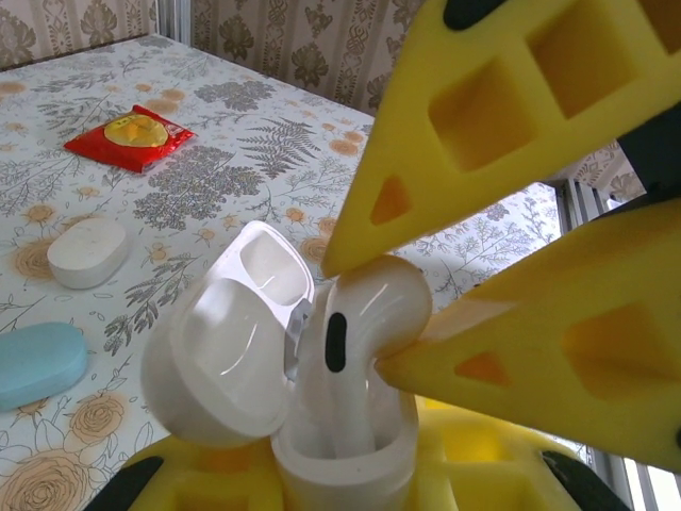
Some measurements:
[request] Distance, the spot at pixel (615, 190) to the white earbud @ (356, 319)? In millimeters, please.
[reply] 748
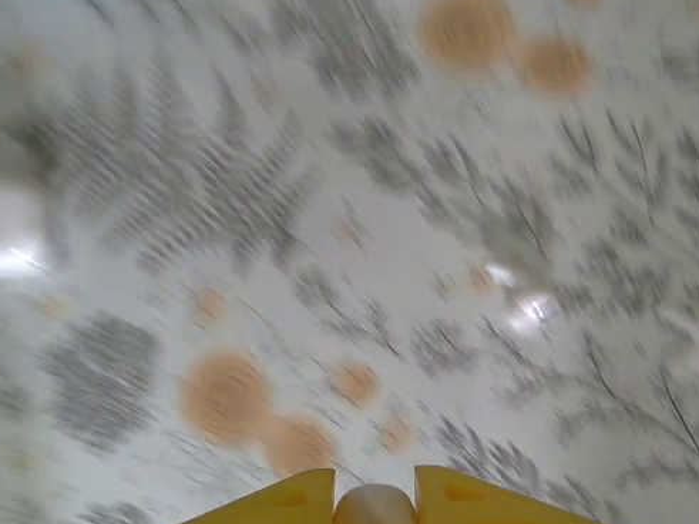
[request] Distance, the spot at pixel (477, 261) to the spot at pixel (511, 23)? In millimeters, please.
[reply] 107
